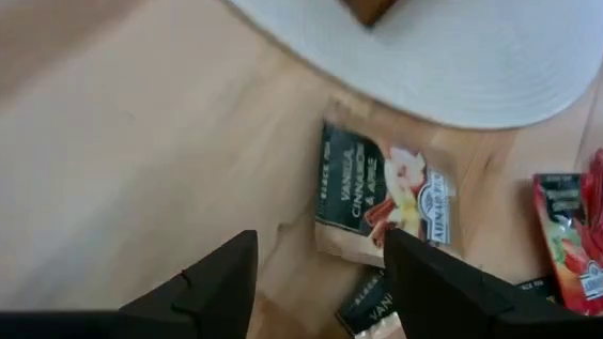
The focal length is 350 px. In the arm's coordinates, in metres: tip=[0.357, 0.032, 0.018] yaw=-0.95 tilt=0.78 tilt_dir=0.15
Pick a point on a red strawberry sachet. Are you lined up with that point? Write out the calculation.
Red strawberry sachet: pixel (592, 293)
Spot straight below the gripper: (288, 257)
Offset right in the picture ≈ 0.174 m
Offset up in the picture ≈ -0.013 m
Picture right, in the arm's axes = (cos(yaw), sin(yaw)) = (cos(-0.95), sin(-0.95)) = (0.582, -0.813)
Picture up, in the arm's axes = (-sin(yaw), cos(yaw)) = (0.813, 0.582)
Move = offset right × picture right + offset up × picture up = 0.174 × (0.582, -0.813) + (-0.013) × (0.813, 0.582) = (0.091, -0.149) m
New position = tip + move = (0.357, 0.032) + (0.091, -0.149) = (0.448, -0.117) m
Length of the move = √(0.091² + (-0.149)²) = 0.175 m
Lined up (within 0.02 m)? 0.175 ≥ 0.02, so no
